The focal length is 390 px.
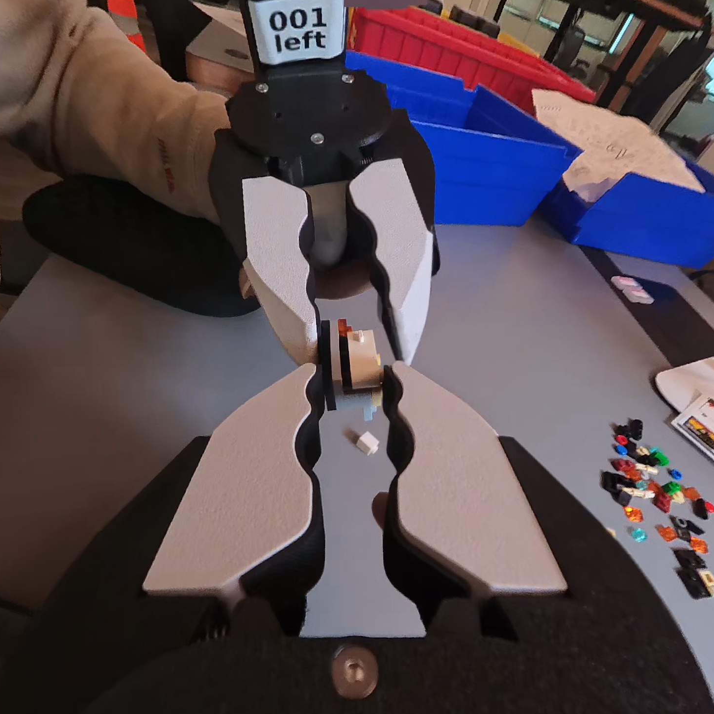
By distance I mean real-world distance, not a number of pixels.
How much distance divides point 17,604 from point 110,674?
5.20 inches

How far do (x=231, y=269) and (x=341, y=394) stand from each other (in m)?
0.188

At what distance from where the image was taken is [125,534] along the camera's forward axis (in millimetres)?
68

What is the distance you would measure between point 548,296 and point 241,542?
0.451 meters

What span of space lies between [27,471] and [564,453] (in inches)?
12.43

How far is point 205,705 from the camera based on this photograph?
0.042 metres

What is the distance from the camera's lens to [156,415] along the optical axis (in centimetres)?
21.1

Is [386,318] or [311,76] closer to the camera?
[386,318]

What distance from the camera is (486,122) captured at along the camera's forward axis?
0.602 meters

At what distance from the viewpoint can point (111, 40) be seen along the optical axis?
299mm

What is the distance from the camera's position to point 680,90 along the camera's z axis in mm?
4780

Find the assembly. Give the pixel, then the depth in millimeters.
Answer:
[358, 357], 137 millimeters

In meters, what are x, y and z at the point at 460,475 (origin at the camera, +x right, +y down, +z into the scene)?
(0.022, 0.026, 0.082)

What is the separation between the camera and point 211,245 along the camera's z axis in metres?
0.303

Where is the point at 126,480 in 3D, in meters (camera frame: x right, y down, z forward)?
(-0.110, 0.060, 0.183)

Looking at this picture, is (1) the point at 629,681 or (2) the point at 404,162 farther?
(2) the point at 404,162

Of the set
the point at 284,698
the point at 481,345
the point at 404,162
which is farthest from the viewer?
the point at 481,345

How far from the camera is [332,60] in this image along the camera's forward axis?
0.652 ft
